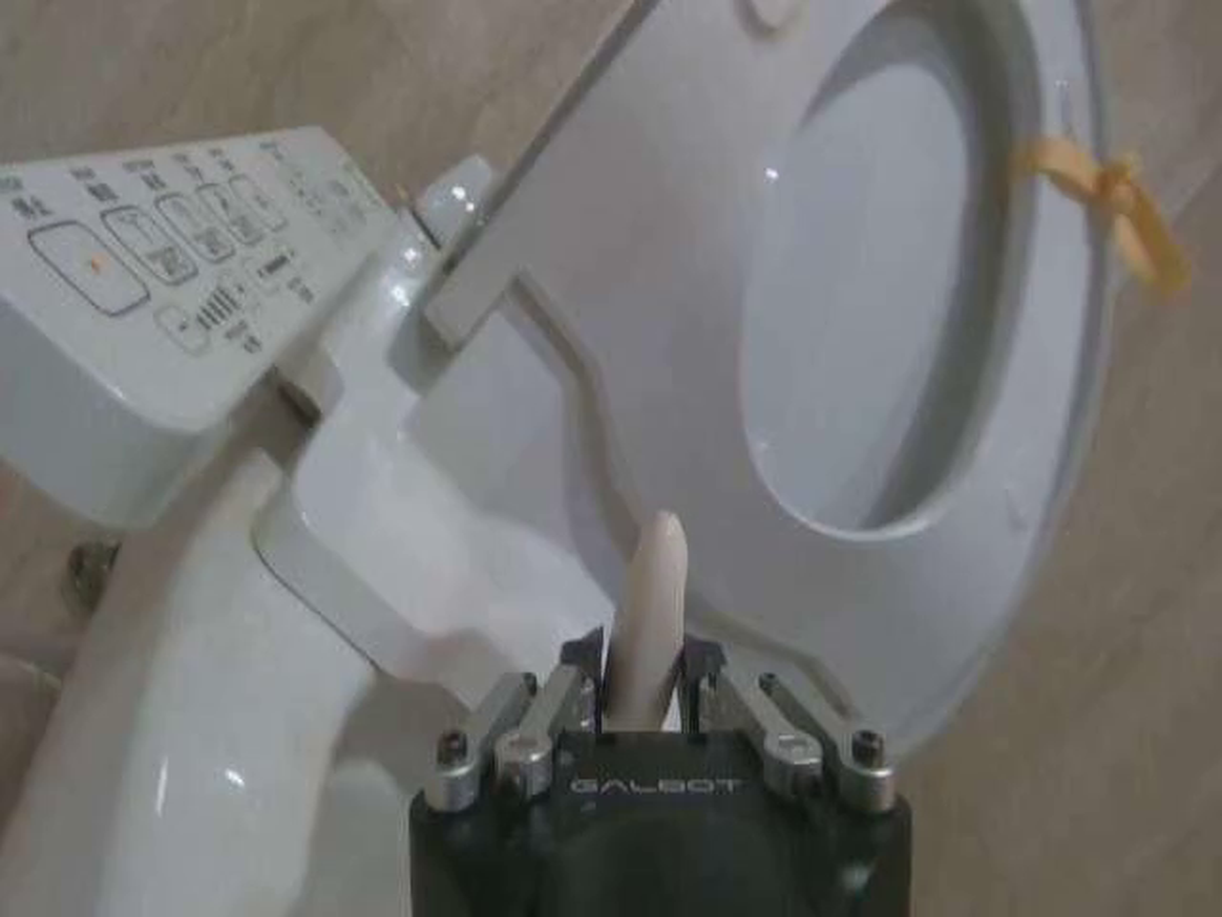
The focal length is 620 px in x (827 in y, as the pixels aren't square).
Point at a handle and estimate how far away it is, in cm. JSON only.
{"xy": [655, 602], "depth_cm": 17.6}
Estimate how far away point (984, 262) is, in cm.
43.6
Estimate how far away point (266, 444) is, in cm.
30.1
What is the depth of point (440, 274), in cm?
31.3
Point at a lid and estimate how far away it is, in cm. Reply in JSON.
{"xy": [867, 287], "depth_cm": 40.6}
